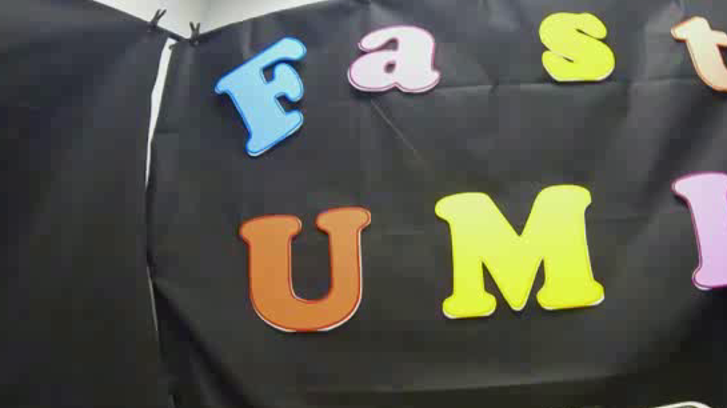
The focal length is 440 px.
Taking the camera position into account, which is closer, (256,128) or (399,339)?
(399,339)

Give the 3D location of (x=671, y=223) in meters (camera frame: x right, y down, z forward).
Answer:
(0.618, 0.019, 0.703)

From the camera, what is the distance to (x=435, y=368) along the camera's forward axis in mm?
767

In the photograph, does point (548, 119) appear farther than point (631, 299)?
Yes

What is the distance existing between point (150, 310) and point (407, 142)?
70.7cm

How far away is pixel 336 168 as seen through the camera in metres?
0.93

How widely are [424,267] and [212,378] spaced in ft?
1.86

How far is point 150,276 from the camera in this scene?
3.014 feet

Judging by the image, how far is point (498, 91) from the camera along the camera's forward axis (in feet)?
2.97

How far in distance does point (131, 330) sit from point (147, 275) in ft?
0.47

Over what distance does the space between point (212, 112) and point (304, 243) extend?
477mm

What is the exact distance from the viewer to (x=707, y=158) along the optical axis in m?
0.73

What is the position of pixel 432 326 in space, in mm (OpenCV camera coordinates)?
(133, 271, 796)

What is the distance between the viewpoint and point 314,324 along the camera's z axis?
0.85m

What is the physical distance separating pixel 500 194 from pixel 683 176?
1.359ft

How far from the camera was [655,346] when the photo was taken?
25.62 inches

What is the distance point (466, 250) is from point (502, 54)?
546mm

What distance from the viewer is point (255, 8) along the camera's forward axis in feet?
3.84

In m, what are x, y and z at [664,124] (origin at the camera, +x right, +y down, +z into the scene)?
(0.661, -0.241, 0.782)

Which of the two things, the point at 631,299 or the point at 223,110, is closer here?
the point at 631,299

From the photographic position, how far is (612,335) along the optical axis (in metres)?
0.69
